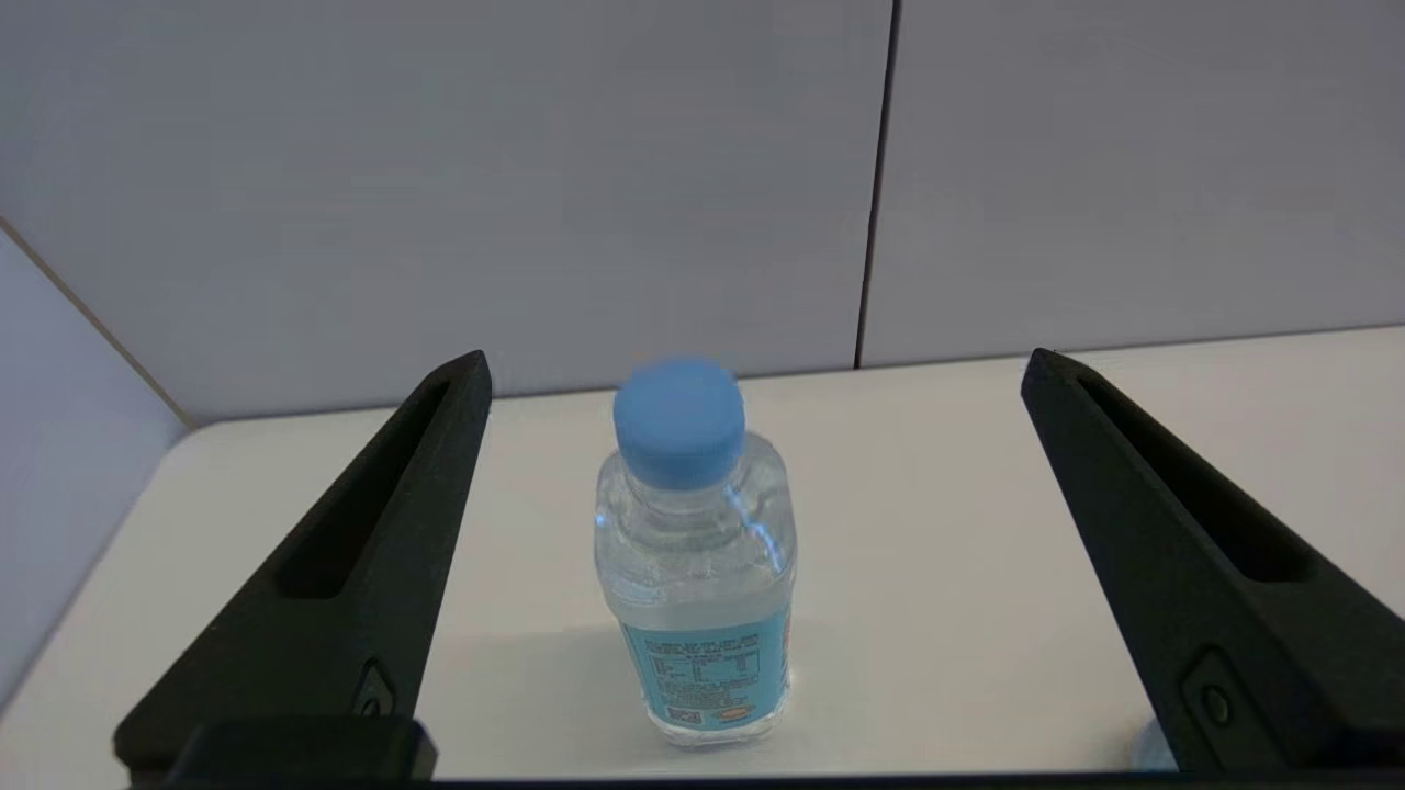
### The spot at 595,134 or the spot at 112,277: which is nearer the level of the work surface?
the spot at 112,277

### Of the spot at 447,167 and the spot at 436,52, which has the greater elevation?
the spot at 436,52

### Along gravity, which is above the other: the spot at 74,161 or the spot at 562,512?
the spot at 74,161

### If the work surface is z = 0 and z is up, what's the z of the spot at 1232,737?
0.223 m

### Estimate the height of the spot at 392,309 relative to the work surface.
0.073 m

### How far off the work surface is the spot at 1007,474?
0.000 m

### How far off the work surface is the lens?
0.302 m

